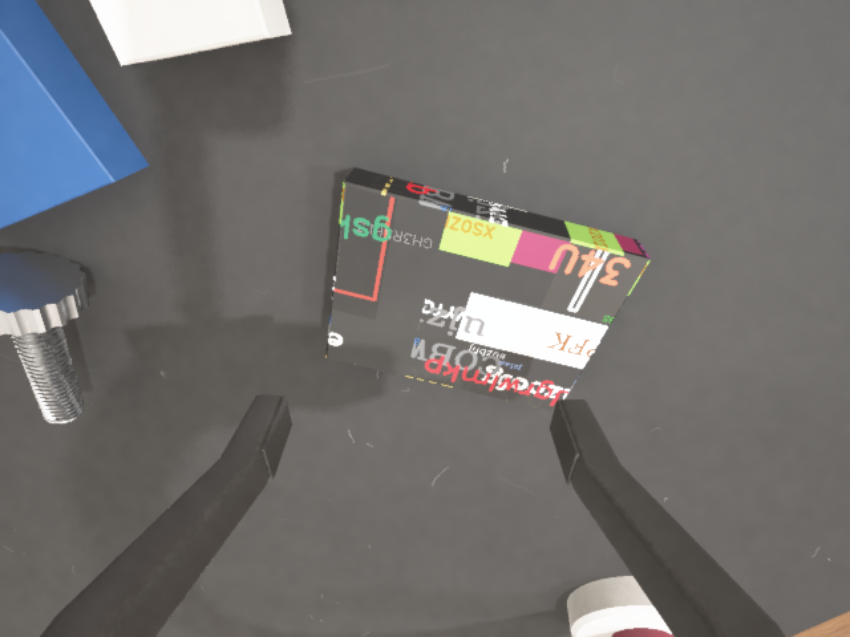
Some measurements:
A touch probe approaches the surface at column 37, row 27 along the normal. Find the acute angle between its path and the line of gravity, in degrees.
90
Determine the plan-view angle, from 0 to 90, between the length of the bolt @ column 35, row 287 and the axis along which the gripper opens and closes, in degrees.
74
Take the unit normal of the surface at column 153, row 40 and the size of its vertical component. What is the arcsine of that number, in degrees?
90
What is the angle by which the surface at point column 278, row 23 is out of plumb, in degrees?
0
